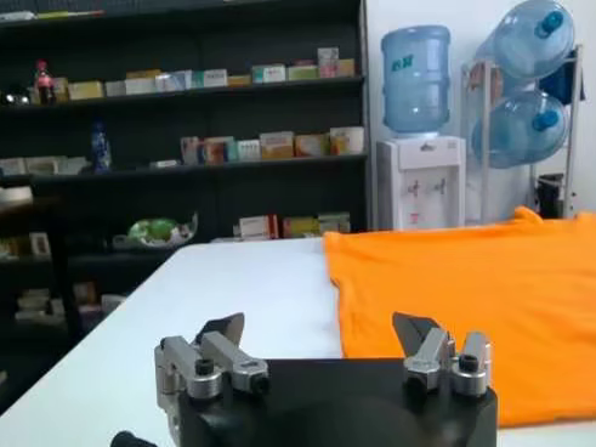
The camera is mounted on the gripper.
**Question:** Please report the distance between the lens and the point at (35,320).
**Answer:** About 1966 millimetres.

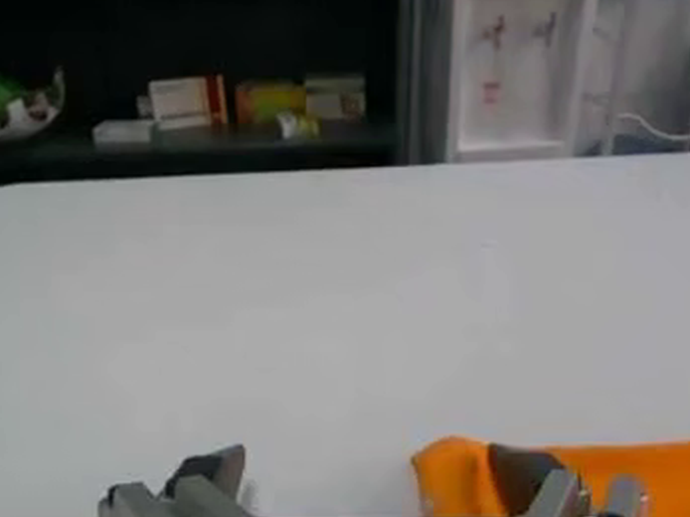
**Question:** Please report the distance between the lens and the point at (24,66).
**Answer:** About 1618 millimetres.

